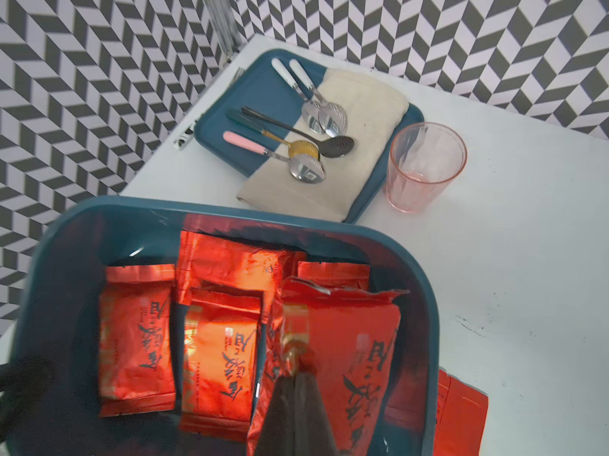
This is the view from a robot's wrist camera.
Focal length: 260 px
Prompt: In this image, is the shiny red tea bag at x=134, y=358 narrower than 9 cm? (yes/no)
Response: yes

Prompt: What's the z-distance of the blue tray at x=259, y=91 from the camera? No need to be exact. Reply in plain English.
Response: The blue tray at x=259, y=91 sits 45 cm from the camera.

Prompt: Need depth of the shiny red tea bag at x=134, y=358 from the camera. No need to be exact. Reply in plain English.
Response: From where the picture was taken, the shiny red tea bag at x=134, y=358 is about 19 cm away.

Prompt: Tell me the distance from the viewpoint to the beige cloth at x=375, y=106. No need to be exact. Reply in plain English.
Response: The beige cloth at x=375, y=106 lies at roughly 37 cm from the camera.

